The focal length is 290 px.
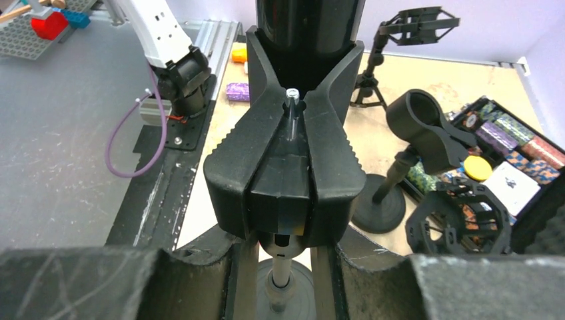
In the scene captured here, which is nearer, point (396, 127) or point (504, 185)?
point (396, 127)

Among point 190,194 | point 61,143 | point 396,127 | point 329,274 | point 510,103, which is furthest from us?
point 510,103

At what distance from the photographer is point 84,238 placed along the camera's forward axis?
0.46 metres

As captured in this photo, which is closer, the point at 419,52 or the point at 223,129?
the point at 223,129

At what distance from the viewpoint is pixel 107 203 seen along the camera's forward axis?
19.50 inches

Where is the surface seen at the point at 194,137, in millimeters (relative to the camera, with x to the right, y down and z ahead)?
(-183, -51, 564)

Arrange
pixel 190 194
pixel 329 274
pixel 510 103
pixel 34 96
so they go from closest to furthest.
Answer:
1. pixel 329 274
2. pixel 190 194
3. pixel 34 96
4. pixel 510 103

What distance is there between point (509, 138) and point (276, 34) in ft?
1.99

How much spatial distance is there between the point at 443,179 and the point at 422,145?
213 mm

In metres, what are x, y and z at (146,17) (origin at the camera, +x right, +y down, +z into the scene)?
(-0.197, -0.205, 0.399)

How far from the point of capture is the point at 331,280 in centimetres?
7.1

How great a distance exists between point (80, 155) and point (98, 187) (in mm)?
86

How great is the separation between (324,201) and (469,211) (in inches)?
12.96

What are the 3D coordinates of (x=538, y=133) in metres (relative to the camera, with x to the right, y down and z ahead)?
(0.496, -0.061, 0.565)

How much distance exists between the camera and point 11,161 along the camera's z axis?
52.7cm

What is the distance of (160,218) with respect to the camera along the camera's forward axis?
1.604 ft

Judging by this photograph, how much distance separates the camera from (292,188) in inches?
2.66

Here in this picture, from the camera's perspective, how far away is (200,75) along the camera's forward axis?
0.50m

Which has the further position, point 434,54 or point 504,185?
point 434,54

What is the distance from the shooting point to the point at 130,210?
19.32 inches

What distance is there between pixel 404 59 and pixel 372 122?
0.746 feet

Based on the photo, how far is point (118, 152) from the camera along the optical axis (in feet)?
1.79

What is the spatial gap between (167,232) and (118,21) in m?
0.58
